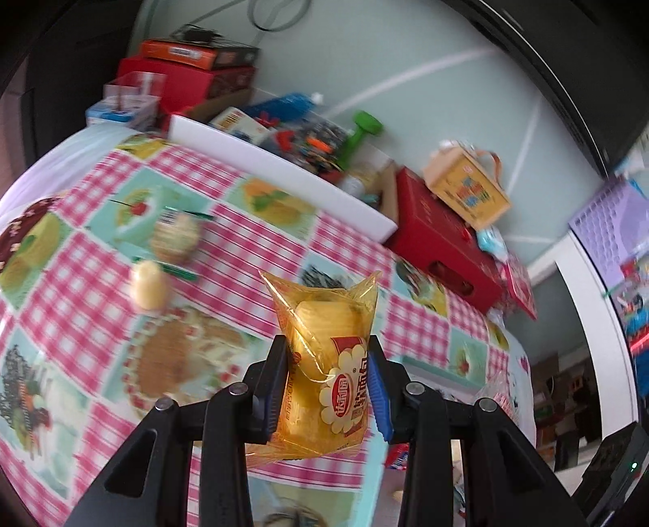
<question>So how far away from us is the spot at 300,274 in this picture?</question>
<answer>The camera is 11.1 inches from the spot at 300,274.</answer>
<question>So is the spot at 414,170 further from the camera than 30 inches, would you say? (Y/N)</question>
<answer>N</answer>
<question>I'd like to know the distance between the spot at 362,317 and the spot at 340,191.</question>
<answer>approx 11.0 inches</answer>
